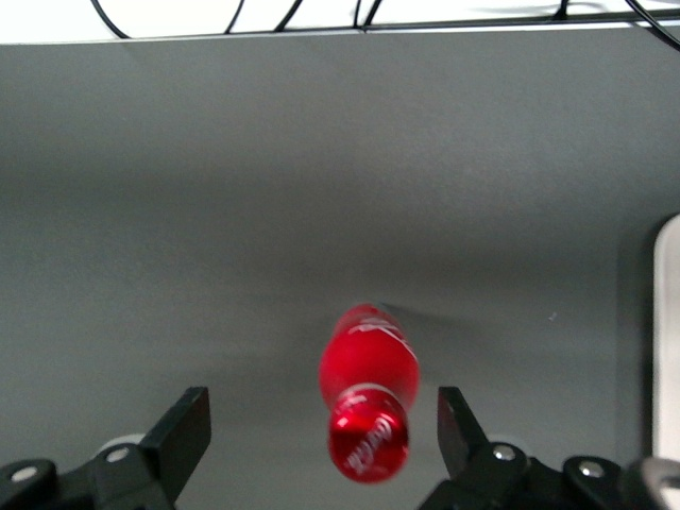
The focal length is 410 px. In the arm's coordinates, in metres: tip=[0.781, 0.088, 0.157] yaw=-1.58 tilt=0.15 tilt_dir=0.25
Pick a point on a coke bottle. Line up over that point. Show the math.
Coke bottle: pixel (369, 373)
Where the gripper would land: (323, 382)
Error right in the image ≈ 0.020 m
Error up in the image ≈ 0.007 m
Image right, in the arm's axes = (cos(yaw), sin(yaw)) = (cos(-1.58), sin(-1.58)) = (-0.009, -1.000)
Image up, in the arm's axes = (-sin(yaw), cos(yaw)) = (1.000, -0.009)
Move = error right × image right + error up × image up = 0.020 × (-0.009, -1.000) + 0.007 × (1.000, -0.009) = (0.007, -0.020) m
Goal = tip + move = (0.781, 0.088) + (0.007, -0.020) = (0.788, 0.068) m
Length of the move = √(0.007² + (-0.020)²) = 0.021 m
Lined up to begin with (within 0.02 m)? 0.021 ≥ 0.02, so no
